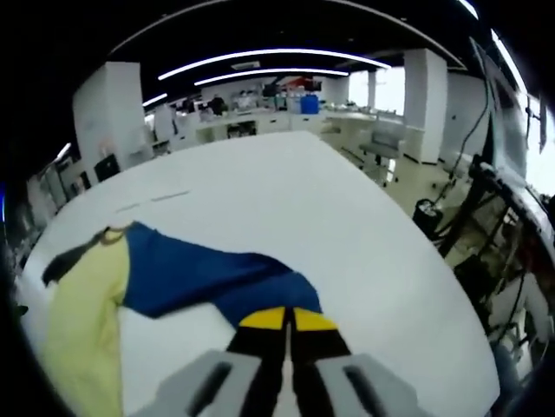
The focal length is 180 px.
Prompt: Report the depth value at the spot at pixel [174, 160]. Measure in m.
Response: Roughly 0.718 m

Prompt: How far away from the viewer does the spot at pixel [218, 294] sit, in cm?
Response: Roughly 18.7 cm

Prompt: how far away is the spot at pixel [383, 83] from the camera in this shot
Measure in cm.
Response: Roughly 351.8 cm

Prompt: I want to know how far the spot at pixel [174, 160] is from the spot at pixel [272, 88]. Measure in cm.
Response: Roughly 584.0 cm

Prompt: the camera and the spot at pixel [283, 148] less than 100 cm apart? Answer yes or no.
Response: Yes

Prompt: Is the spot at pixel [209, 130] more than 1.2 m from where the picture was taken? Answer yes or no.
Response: Yes

